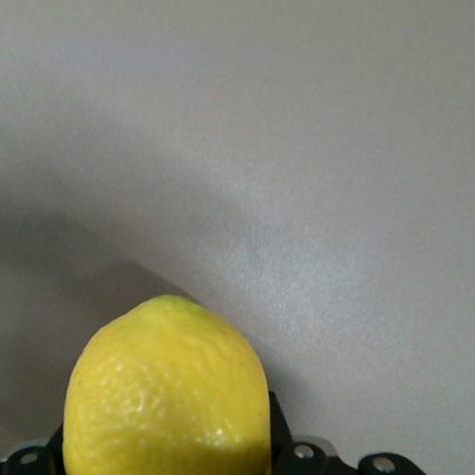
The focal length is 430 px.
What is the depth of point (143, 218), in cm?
15.7
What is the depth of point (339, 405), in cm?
16.4
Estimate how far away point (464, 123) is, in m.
0.16
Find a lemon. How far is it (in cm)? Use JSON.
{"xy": [166, 434], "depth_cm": 10.6}
